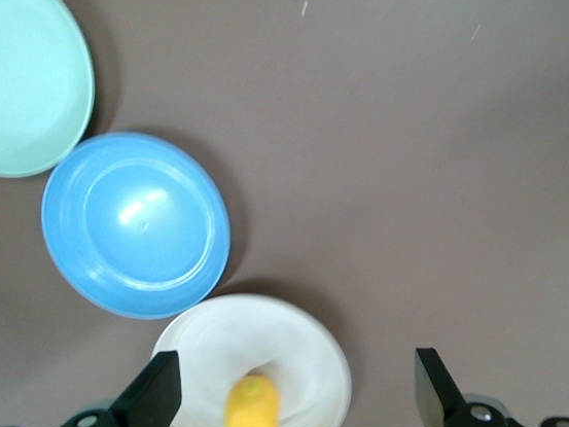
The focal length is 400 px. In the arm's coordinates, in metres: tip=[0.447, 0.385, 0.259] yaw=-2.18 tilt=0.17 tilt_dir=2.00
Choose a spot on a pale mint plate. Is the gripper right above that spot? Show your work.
Pale mint plate: at (41, 58)
Spot straight below the gripper: (333, 202)
Error right in the image ≈ -0.288 m
Error up in the image ≈ 0.147 m
Image right, in the arm's axes = (cos(yaw), sin(yaw)) = (cos(-2.18), sin(-2.18)) = (-0.572, -0.820)
Image up, in the arm's axes = (-sin(yaw), cos(yaw)) = (0.820, -0.572)
Move = error right * image right + error up * image up = -0.288 * (-0.572, -0.820) + 0.147 * (0.820, -0.572) = (0.285, 0.152) m
Target = tip + move = (0.447, 0.385) + (0.285, 0.152) = (0.732, 0.537) m
Distance to move = sqrt(0.285^2 + 0.152^2) = 0.323 m
Lined up (within 0.02 m)? 0.323 >= 0.02, so no
